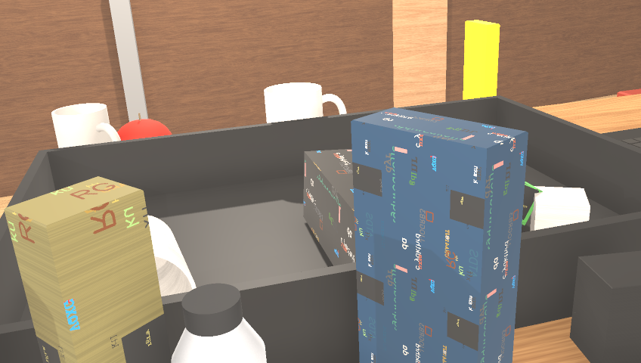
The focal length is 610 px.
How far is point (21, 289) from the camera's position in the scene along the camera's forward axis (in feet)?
1.710

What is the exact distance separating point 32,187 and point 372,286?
403 mm

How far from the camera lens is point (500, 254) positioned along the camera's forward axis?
1.057 ft

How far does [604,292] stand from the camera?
1.293 feet

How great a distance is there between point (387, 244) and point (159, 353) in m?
0.142

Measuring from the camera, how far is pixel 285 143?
2.554ft

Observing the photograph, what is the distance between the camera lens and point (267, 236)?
0.630 m

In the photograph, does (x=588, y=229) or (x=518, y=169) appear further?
(x=588, y=229)

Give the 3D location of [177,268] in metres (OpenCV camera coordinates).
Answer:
(-0.120, 0.072, 0.509)

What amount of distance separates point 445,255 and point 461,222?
0.024 m

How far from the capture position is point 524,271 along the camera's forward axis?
17.56 inches

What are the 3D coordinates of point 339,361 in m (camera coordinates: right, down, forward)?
(0.014, 0.127, 0.430)

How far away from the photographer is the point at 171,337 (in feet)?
1.276

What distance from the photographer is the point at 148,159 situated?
0.740 m

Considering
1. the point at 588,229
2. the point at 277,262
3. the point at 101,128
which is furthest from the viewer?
the point at 101,128

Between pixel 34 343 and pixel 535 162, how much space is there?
0.611 m

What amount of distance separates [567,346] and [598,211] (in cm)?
25.2

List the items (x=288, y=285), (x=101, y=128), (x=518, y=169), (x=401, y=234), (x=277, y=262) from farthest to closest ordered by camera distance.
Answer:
(x=101, y=128)
(x=277, y=262)
(x=288, y=285)
(x=401, y=234)
(x=518, y=169)

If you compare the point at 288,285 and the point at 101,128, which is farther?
the point at 101,128

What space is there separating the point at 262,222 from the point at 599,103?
0.707 m

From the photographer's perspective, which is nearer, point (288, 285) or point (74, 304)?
point (74, 304)

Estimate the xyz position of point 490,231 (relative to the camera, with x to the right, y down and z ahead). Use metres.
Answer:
(0.086, 0.025, 0.309)

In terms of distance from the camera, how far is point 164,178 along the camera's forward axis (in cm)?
75.3
